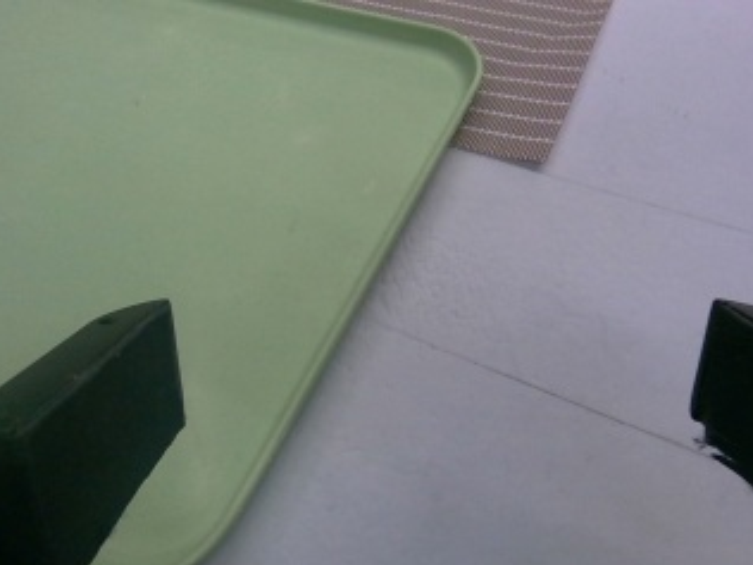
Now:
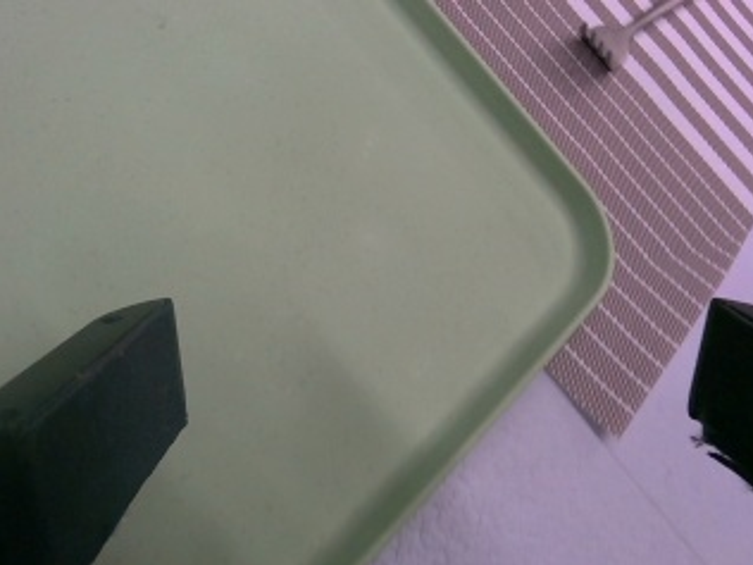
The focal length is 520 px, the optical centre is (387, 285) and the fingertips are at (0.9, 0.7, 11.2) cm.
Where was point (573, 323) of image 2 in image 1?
[457, 114]
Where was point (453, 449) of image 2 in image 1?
[406, 225]
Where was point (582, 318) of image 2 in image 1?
[465, 108]
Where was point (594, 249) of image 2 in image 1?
[468, 63]
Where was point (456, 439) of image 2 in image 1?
[407, 220]
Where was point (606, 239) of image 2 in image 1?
[472, 53]
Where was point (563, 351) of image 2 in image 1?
[471, 132]
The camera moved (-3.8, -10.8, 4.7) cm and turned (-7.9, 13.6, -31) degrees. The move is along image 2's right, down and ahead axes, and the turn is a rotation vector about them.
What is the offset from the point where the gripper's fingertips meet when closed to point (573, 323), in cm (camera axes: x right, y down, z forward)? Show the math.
In image 1: (457, 114)
Lens distortion: small
Without the rotation = (457, 114) rotated by (7.9, -13.6, 31) degrees = (439, 69)
Parallax in y = 69 − 323 = -254 px
Pixels from centre = 69 − 285 = -216 px
Depth = (focal length × move down − pixels from centre × move ahead) / parallax = (520 × (-10.8) − (-216) × 4.7) / (-254) = (-5616 − (-1015.2)) / (-254) = -4600.8 / (-254) = 18.1 cm
Right of the camera = (x − centre x) × depth / focal length = (573 − 387) × 18.1 / 520 = 6.5 cm
Down from the camera = (y − centre y) × depth / focal length = (323 − 285) × 18.1 / 520 = 1.3 cm
From the fingertips = (right, down, depth) − fingertips = (6.5, 1.3, 18.1) − (0.9, 0.7, 11.2) = (5.6, 0.6, 6.9) cm
Is that point where the fingertips would close? no
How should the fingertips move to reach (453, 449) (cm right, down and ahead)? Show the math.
In image 1: (406, 225)
Lens distortion: small
Without the rotation = (406, 225) rotated by (7.9, -13.6, 31) degrees = (335, 139)
Parallax in y = 139 − 449 = -310 px
Pixels from centre = 139 − 285 = -146 px
Depth = (focal length × move down − pixels from centre × move ahead) / parallax = (520 × (-10.8) − (-146) × 4.7) / (-310) = (-5616 − (-686.2)) / (-310) = -4929.8 / (-310) = 15.9 cm
Right of the camera = (x − centre x) × depth / focal length = (453 − 387) × 15.9 / 520 = 2.0 cm
Down from the camera = (y − centre y) × depth / focal length = (449 − 285) × 15.9 / 520 = 5.0 cm
From the fingertips = (right, down, depth) − fingertips = (2.0, 5.0, 15.9) − (0.9, 0.7, 11.2) = (1.1, 4.3, 4.7) cm
Is that point where the fingertips would close? no
